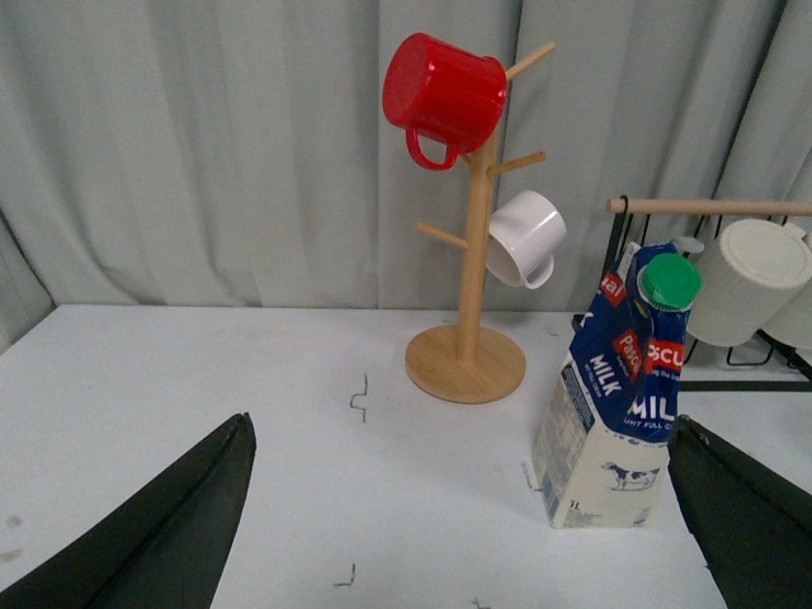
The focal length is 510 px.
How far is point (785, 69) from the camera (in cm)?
44.3
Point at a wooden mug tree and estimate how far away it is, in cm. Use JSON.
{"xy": [472, 254], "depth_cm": 45.5}
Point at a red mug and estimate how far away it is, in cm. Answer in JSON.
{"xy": [444, 83], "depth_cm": 33.9}
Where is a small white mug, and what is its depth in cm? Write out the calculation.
Position in the image: (525, 234)
Edges: (507, 285), (539, 194)
Apparent size = sqrt((539 - 507)**2 + (285 - 194)**2) = 96 px
True size ~ 9.0 cm
Depth = focal length * true size / apparent size = 510 * 9.0 / 96 = 47.8 cm
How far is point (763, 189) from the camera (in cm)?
50.8
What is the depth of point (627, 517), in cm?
35.4
